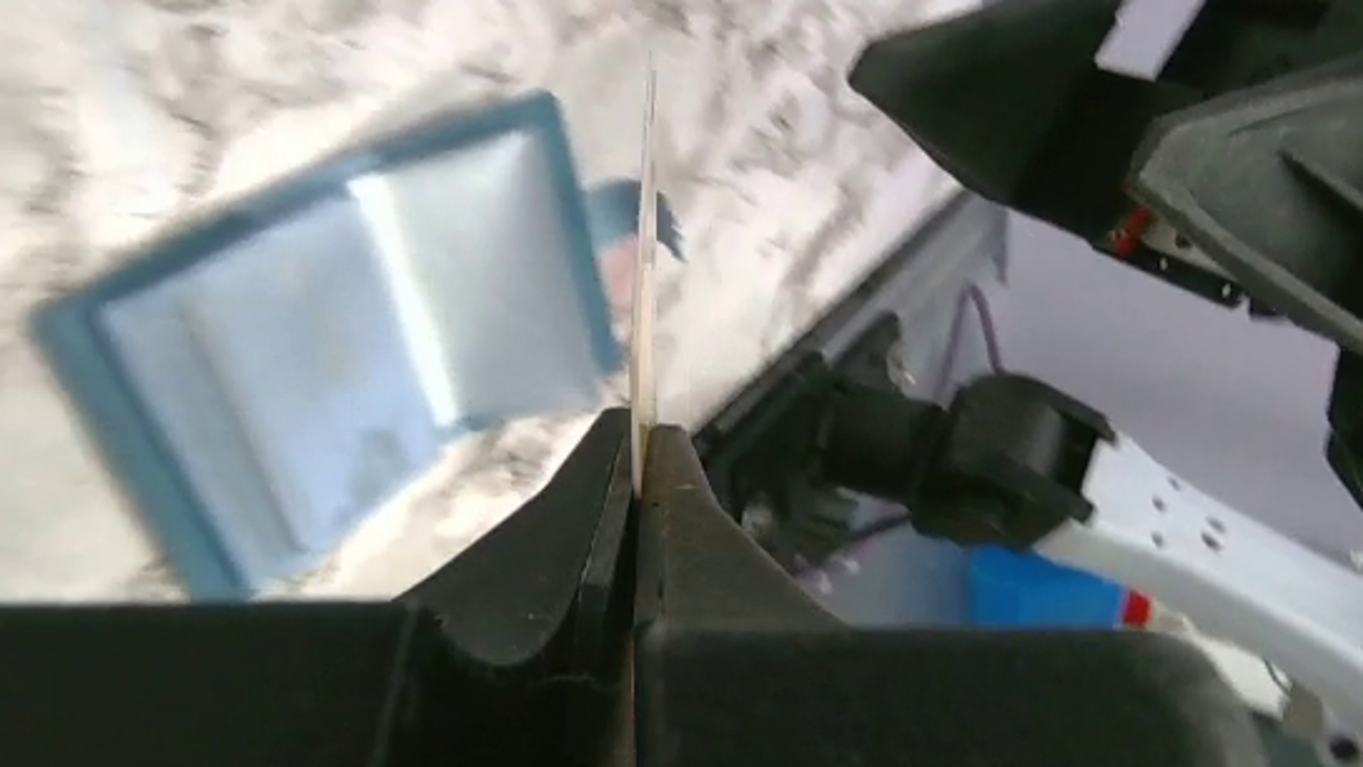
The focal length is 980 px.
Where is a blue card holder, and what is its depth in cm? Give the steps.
Pixel: (274, 367)
Edges: (114, 470), (588, 208)
Size in pixels = √((588 − 114)² + (470 − 208)²) = 542 px
Physical size ≈ 15.0 cm
Depth = focal length × physical size ÷ size in pixels = 980 × 15.0 ÷ 542 = 27.1 cm
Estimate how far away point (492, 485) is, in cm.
36.4
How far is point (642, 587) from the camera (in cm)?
8.4
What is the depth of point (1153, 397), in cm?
78.1
